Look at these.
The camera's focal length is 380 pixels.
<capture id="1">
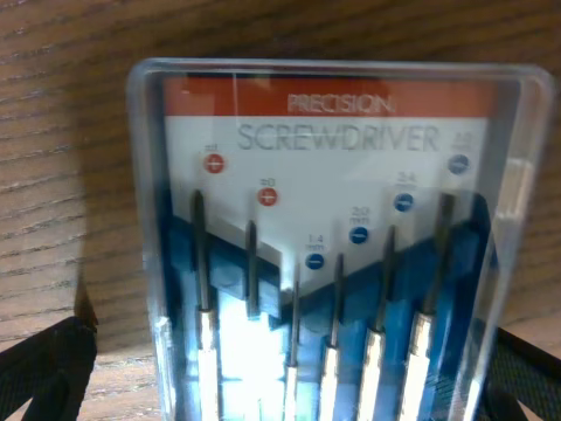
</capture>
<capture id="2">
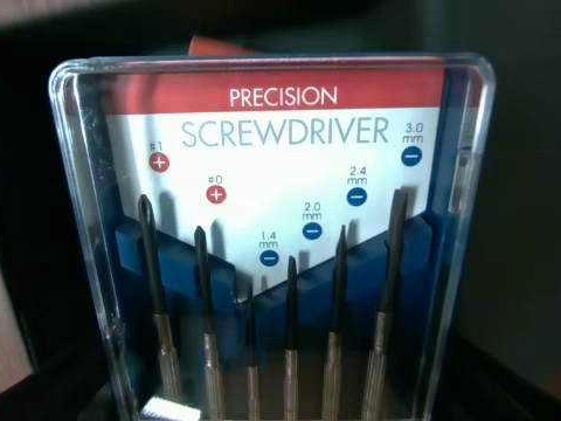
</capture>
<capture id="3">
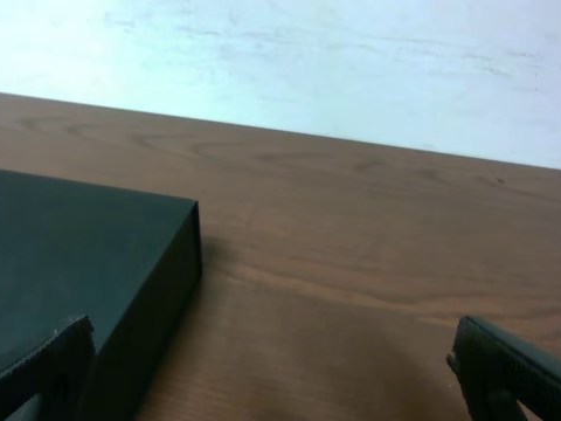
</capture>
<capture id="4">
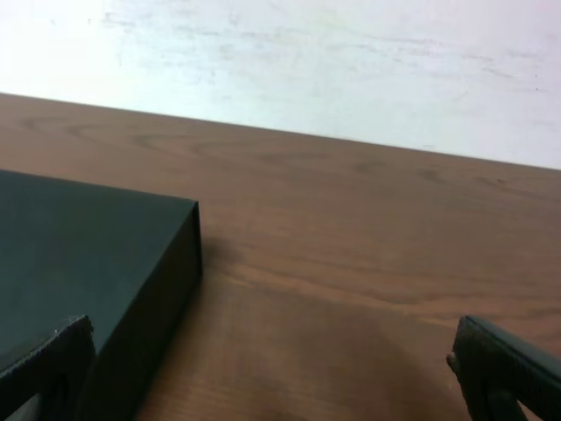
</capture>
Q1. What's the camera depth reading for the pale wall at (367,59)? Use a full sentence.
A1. Measured from the camera, the pale wall at (367,59) is 0.516 m away.

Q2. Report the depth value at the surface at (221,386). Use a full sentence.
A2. Seen from the camera, the surface at (221,386) lies at a depth of 0.258 m.

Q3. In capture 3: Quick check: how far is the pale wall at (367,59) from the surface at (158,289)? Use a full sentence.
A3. Between the pale wall at (367,59) and the surface at (158,289), the distance is 0.424 m.

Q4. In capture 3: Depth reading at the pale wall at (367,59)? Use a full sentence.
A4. The picture puts the pale wall at (367,59) at a depth of 0.516 m.

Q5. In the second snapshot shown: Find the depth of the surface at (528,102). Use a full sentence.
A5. The camera sees the surface at (528,102) at a depth of 0.225 m.

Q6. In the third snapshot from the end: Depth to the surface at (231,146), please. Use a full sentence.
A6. The surface at (231,146) sits 0.073 m from the camera.

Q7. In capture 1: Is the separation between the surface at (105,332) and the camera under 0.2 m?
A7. Yes

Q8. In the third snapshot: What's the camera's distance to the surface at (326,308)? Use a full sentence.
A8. The camera's distance to the surface at (326,308) comes out to 0.321 m.

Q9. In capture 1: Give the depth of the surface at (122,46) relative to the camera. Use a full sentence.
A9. The camera is separated from the surface at (122,46) by 0.074 m.

